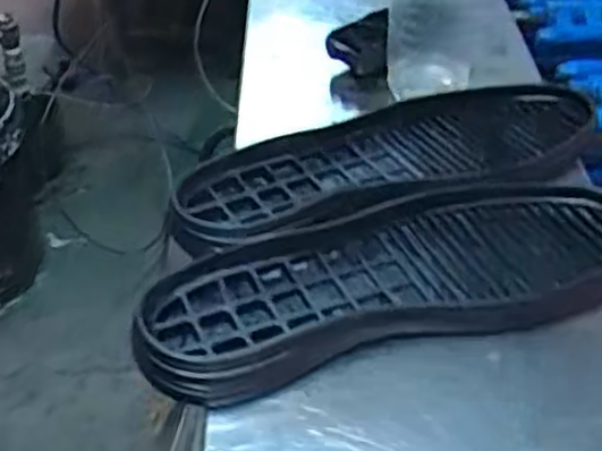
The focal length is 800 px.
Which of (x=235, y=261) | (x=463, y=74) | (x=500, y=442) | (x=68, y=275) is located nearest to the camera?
(x=500, y=442)

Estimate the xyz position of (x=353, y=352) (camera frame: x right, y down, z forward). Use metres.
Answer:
(0.027, 0.065, 0.411)

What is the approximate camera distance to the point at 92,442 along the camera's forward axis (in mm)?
1295

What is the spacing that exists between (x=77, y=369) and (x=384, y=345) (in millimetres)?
1100

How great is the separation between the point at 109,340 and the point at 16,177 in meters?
0.365

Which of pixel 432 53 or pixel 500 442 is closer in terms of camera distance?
pixel 500 442

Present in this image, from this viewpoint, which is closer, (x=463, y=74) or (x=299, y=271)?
(x=299, y=271)

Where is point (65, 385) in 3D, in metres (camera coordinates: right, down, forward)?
(-0.414, 0.282, 1.387)

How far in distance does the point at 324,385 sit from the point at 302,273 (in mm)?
81

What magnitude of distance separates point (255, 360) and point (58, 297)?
1319mm

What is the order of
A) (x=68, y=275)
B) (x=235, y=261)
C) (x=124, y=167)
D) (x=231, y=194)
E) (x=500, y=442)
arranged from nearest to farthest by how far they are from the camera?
(x=500, y=442) < (x=235, y=261) < (x=231, y=194) < (x=68, y=275) < (x=124, y=167)

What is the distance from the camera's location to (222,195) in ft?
1.664

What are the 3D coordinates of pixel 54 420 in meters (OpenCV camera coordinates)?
(-0.412, 0.328, 1.323)

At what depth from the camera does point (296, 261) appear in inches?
18.14

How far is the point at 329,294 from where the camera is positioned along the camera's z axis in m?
0.444

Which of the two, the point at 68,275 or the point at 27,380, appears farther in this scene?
the point at 68,275

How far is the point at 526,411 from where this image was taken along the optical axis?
38.2 cm

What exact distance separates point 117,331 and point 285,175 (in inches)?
40.72

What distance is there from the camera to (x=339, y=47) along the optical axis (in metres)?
0.637

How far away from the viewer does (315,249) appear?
0.463 meters

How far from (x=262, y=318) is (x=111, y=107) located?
1.462 metres

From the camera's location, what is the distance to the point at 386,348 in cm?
41.9

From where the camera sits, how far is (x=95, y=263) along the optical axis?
1.645 metres
